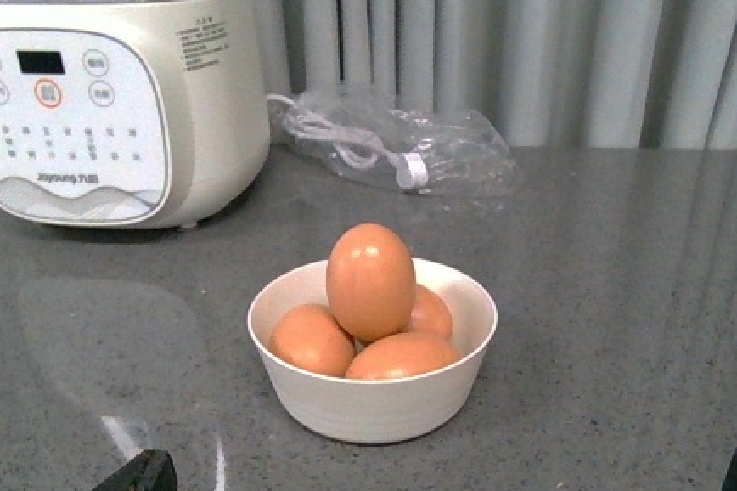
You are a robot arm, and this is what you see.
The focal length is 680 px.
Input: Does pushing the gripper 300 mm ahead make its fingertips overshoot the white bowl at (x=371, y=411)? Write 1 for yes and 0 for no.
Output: 1
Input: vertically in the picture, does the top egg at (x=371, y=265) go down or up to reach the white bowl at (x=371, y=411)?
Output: down
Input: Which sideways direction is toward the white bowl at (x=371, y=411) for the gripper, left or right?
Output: left
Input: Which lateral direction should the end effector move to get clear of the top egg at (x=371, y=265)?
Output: right
